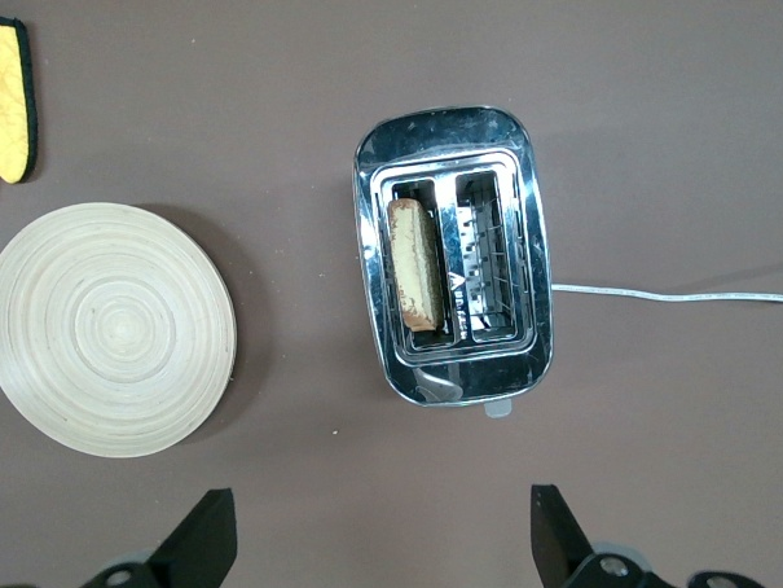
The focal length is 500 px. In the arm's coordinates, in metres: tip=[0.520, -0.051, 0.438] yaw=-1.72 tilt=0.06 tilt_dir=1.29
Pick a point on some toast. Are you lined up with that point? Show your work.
Toast: pixel (417, 264)
Spot straight below the gripper: (420, 348)
Error right in the image ≈ 0.001 m
Error up in the image ≈ 0.072 m
Image right, in the arm's axes = (cos(yaw), sin(yaw)) = (cos(-1.72), sin(-1.72)) = (-0.149, -0.989)
Image up, in the arm's axes = (-sin(yaw), cos(yaw)) = (0.989, -0.149)
Move = error right × image right + error up × image up = 0.001 × (-0.149, -0.989) + 0.072 × (0.989, -0.149) = (0.071, -0.012) m
Target = tip + move = (0.520, -0.051) + (0.071, -0.012) = (0.591, -0.063) m
Length of the move = √(0.071² + (-0.012)²) = 0.072 m
Lined up (within 0.02 m)? 0.072 ≥ 0.02, so no
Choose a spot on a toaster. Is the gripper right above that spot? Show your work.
Toaster: pixel (447, 128)
Spot straight below the gripper: (420, 348)
Error right in the image ≈ 0.024 m
Error up in the image ≈ 0.181 m
Image right, in the arm's axes = (cos(yaw), sin(yaw)) = (cos(-1.72), sin(-1.72)) = (-0.149, -0.989)
Image up, in the arm's axes = (-sin(yaw), cos(yaw)) = (0.989, -0.149)
Move = error right × image right + error up × image up = 0.024 × (-0.149, -0.989) + 0.181 × (0.989, -0.149) = (0.175, -0.051) m
Target = tip + move = (0.520, -0.051) + (0.175, -0.051) = (0.695, -0.102) m
Length of the move = √(0.175² + (-0.051)²) = 0.182 m
Lined up (within 0.02 m)? 0.182 ≥ 0.02, so no
